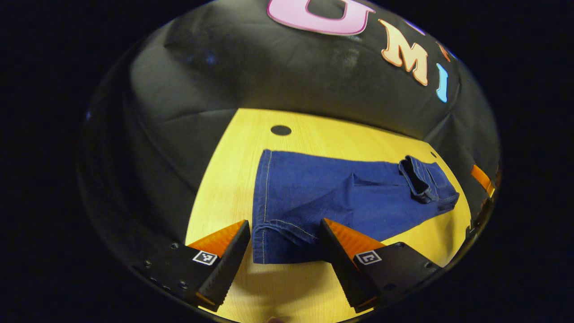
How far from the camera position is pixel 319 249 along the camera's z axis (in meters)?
0.122

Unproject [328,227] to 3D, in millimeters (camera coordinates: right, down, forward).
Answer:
(38, 65, 115)

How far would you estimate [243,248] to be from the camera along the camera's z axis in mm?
102

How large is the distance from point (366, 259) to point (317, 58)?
301mm

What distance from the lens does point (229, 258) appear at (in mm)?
72

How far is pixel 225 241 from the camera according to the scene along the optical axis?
8.8cm

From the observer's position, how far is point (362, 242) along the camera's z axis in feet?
0.272

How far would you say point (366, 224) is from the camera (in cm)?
13.9

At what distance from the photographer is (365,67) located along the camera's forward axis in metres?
0.187

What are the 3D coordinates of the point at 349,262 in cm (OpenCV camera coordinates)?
(4.0, 7.0, 6.4)

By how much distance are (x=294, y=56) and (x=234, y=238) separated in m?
0.294

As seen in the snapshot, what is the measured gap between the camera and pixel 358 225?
5.45 inches
